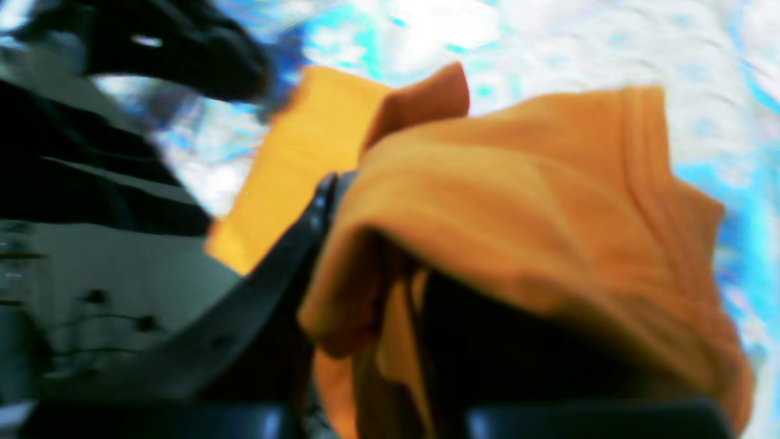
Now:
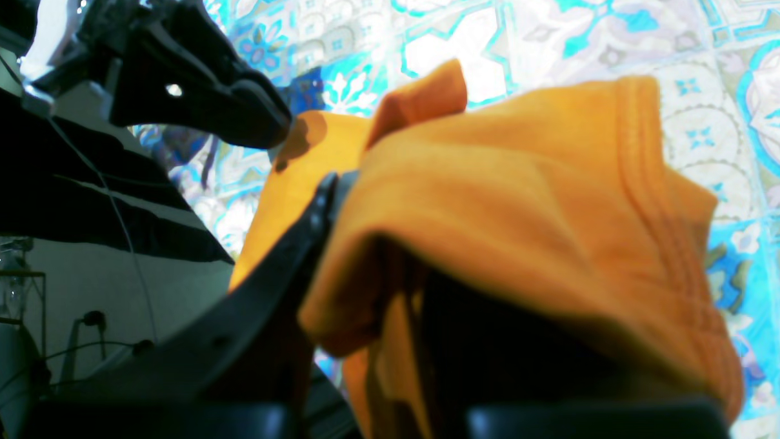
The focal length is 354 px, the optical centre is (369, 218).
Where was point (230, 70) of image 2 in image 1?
[205, 17]
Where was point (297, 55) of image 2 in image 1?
[280, 8]
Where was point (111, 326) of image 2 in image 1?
[112, 303]
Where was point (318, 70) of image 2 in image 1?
[304, 24]
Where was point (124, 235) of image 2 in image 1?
[119, 216]
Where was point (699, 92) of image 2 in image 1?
[701, 30]
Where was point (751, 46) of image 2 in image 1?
out of view
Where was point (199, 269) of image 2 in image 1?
[194, 244]
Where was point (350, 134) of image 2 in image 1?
[338, 90]
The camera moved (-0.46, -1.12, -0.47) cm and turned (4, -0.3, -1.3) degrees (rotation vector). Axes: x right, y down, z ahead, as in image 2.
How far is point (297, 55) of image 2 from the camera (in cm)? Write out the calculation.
Match in image 1: (280, 8)
Lens distortion: small
With the camera's turn undone = (280, 8) rotated by (-4, 0.3, 1.3) degrees = (290, 39)
Shift in y = 39 − 55 = -16 px
Pixels from centre = 39 − 218 = -179 px
Depth = (focal length × move down − pixels from centre × move ahead) ÷ shift = (354 × (-1.12) − (-179) × (-0.47)) ÷ (-16) = (-396.48 − 84.13) ÷ (-16) = -480.61 ÷ (-16) = 30.0 cm
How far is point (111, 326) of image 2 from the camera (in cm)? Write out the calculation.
Match in image 1: (112, 303)
Lens distortion: small
With the camera's turn undone = (112, 303) rotated by (-4, 0.3, 1.3) degrees = (108, 323)
Shift in x = 108 − 111 = -3 px, too small to triangulate
Depth ≈ 138.8 cm
